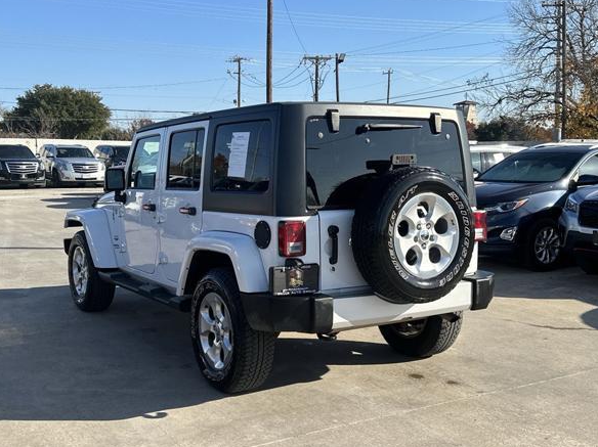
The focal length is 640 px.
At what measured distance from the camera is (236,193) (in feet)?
14.5

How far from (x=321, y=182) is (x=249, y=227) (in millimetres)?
561

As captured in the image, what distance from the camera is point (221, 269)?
4478 millimetres

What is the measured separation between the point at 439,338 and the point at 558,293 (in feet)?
11.0

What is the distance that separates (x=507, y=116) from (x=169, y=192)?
30902 millimetres

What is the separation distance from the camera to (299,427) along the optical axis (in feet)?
13.1

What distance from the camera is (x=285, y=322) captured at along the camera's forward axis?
396 centimetres

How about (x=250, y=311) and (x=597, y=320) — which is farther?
(x=597, y=320)

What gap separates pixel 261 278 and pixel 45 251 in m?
8.20

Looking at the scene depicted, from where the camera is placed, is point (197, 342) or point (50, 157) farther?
point (50, 157)

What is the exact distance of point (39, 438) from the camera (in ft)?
12.6

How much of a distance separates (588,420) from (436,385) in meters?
1.04

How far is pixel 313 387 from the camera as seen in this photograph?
15.5 ft

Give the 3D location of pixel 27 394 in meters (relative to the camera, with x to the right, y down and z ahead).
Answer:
(-1.93, 1.21, 4.54)

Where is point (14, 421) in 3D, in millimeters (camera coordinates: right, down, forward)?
(-1818, 1271, 4085)

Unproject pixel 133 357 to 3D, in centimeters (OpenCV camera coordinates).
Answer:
(-140, 113, 541)

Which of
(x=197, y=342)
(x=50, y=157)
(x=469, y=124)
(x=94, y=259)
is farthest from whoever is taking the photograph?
(x=469, y=124)

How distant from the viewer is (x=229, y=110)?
4651mm

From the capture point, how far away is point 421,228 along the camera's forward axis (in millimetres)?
4215

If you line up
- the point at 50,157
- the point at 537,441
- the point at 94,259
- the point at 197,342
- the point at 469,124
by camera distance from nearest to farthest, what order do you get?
1. the point at 537,441
2. the point at 197,342
3. the point at 94,259
4. the point at 50,157
5. the point at 469,124

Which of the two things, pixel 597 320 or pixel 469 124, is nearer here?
pixel 597 320

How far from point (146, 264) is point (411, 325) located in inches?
94.9

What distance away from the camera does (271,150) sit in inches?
162
